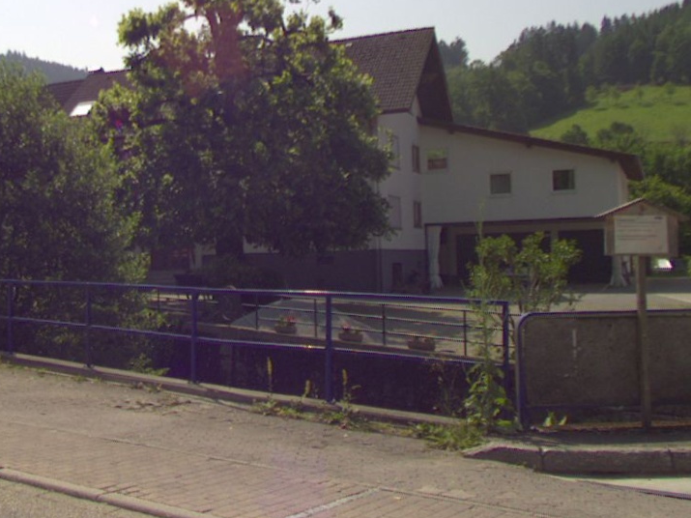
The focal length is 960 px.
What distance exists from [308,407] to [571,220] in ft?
98.9

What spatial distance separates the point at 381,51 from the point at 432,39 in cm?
252

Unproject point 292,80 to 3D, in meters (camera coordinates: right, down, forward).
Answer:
(-1.96, -6.29, 35.29)

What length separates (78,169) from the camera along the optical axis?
688 inches

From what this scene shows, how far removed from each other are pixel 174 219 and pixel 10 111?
18394 mm

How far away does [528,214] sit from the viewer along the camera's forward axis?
50.8 m

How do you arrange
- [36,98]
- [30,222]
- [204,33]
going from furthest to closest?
[204,33] > [36,98] > [30,222]

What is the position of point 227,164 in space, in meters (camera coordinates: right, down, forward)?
(-3.74, -2.91, 30.68)

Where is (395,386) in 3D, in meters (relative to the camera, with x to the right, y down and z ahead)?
(0.98, 2.59, 21.12)

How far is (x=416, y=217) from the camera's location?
50876 mm

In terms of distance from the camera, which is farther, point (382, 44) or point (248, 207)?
point (382, 44)

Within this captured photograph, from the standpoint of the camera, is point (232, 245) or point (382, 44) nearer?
point (232, 245)

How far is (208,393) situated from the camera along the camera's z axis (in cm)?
2524

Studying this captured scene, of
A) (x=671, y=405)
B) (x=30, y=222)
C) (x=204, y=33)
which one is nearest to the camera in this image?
(x=671, y=405)

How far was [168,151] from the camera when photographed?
30.5 meters

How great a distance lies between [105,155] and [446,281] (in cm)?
4248

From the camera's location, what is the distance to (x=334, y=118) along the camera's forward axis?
3496 cm

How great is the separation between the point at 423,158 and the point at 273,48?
18.6m

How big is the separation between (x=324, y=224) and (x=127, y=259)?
44.2ft

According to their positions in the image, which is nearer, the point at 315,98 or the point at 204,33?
the point at 315,98

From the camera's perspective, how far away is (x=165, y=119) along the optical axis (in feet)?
124

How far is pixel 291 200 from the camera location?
33.9m

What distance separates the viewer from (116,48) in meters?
34.4
